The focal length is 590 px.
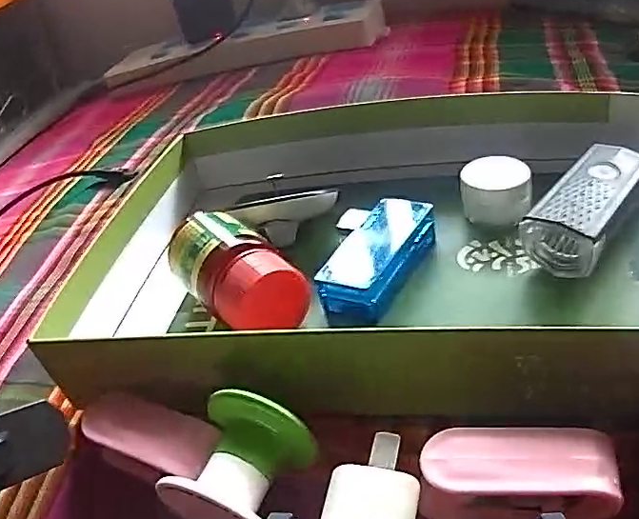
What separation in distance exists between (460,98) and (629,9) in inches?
11.29

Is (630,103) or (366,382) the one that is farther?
(630,103)

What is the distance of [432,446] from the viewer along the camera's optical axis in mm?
126

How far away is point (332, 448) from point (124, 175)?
0.251 metres

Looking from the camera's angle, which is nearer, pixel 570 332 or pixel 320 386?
pixel 570 332

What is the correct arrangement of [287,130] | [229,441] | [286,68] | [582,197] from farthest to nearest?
[286,68], [287,130], [582,197], [229,441]

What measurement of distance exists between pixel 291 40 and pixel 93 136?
0.577 feet

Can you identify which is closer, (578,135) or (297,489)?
(297,489)

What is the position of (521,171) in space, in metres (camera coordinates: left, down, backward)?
(-0.076, -0.036, -0.215)

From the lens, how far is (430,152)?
0.261 metres

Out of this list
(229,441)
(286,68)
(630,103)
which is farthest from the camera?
(286,68)

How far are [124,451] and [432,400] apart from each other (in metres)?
0.087

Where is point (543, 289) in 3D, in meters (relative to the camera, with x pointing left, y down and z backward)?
(-0.075, 0.008, -0.189)

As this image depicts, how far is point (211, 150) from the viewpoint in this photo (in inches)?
11.38

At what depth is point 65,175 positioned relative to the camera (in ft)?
1.171

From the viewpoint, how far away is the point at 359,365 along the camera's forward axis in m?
0.150

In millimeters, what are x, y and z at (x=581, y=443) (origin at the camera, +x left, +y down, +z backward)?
(-60, 41, -120)

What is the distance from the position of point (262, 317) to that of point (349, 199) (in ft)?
0.311

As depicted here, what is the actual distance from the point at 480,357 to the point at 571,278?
0.227 ft

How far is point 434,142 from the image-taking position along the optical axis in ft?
0.848

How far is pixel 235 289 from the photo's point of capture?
0.595ft

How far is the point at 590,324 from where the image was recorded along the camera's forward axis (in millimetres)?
172

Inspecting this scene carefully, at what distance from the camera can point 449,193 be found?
246mm
